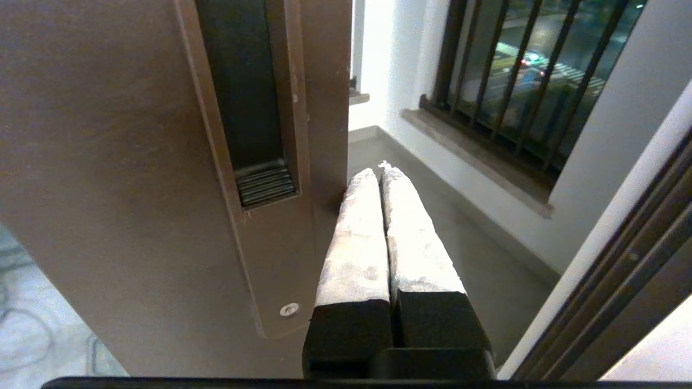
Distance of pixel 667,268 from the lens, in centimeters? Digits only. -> 51
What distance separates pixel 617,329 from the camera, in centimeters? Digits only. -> 64
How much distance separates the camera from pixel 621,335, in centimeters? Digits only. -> 64
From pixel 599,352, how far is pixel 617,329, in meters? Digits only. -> 0.09
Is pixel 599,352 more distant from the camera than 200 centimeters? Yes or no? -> no
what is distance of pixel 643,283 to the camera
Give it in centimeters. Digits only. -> 55
